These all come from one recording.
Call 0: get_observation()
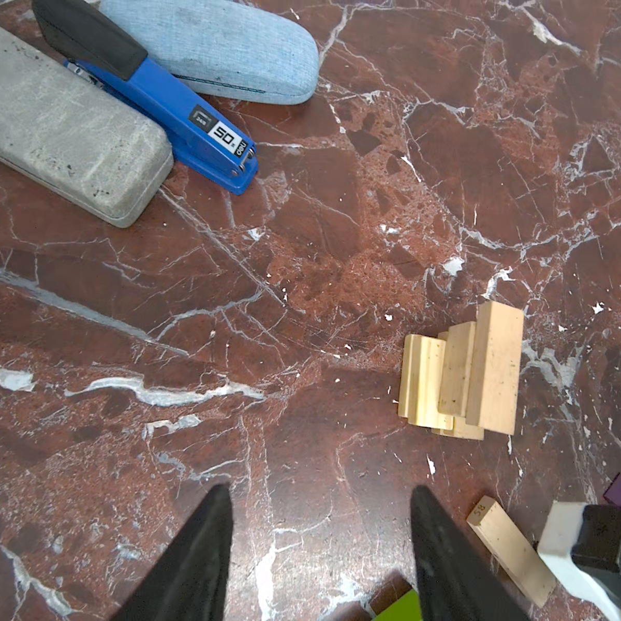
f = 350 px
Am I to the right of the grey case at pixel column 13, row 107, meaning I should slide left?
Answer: Yep
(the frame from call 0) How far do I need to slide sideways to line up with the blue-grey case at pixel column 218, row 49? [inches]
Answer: Left 2.9 inches
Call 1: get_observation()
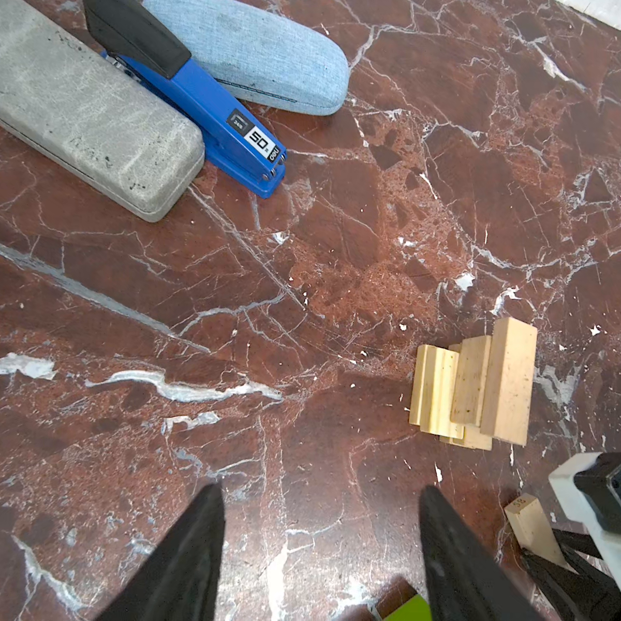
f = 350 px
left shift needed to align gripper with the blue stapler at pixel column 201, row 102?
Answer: Yep
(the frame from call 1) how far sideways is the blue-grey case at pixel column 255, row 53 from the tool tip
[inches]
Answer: Left 1.9 inches
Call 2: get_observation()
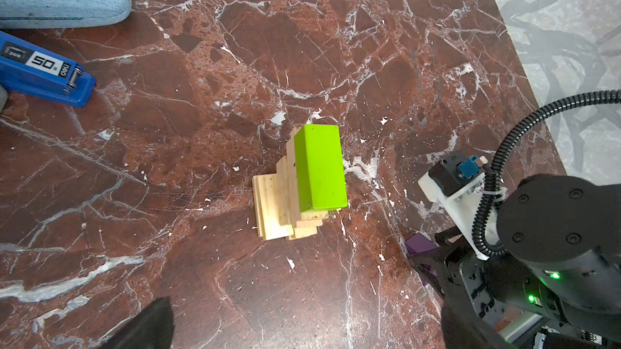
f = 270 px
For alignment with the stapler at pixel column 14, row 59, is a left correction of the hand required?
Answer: Yep
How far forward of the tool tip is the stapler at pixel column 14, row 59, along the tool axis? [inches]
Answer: Around 6.4 inches
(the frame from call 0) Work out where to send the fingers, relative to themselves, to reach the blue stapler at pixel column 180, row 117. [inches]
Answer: Left 3.7 inches / up 3.6 inches / forward 7.9 inches
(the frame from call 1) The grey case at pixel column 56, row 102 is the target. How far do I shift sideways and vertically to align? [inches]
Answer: Left 6.5 inches / up 3.9 inches
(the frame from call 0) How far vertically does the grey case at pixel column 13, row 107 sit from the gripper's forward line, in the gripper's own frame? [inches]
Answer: Up 3.8 inches
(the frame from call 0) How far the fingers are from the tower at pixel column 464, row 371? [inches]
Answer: Around 6.5 inches
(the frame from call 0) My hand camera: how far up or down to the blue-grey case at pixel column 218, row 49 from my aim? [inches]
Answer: Up 5.2 inches
